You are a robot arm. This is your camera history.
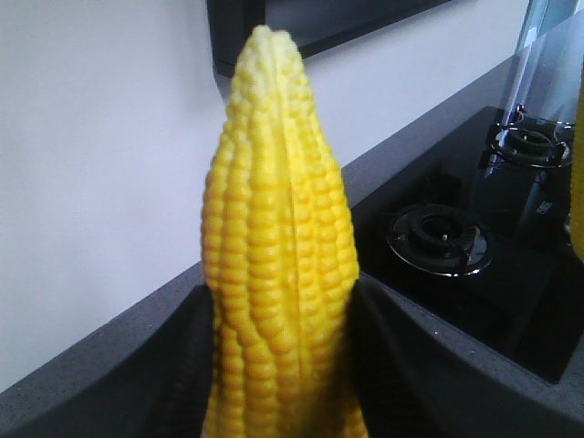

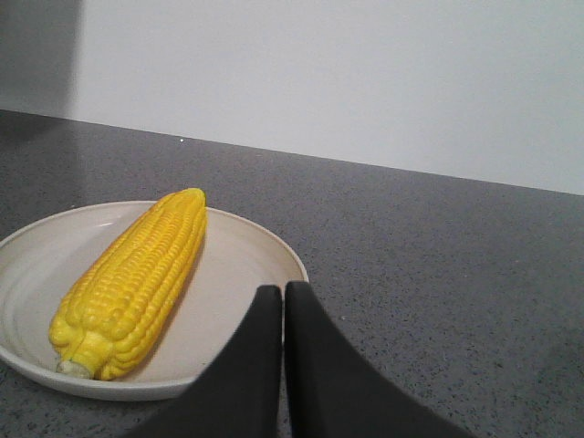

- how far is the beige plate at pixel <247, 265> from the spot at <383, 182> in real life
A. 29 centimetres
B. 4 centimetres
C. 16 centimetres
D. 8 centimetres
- A
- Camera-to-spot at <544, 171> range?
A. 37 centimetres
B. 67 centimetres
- B
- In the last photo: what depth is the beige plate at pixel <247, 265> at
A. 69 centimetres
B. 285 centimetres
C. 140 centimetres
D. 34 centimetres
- D
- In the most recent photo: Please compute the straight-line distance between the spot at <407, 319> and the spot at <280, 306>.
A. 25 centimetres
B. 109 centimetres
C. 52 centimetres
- A
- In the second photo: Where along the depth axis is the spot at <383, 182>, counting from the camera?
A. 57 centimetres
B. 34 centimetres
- A
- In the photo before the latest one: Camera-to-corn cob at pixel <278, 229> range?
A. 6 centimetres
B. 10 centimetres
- B
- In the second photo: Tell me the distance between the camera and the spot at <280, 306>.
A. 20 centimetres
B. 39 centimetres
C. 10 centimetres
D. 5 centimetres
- C
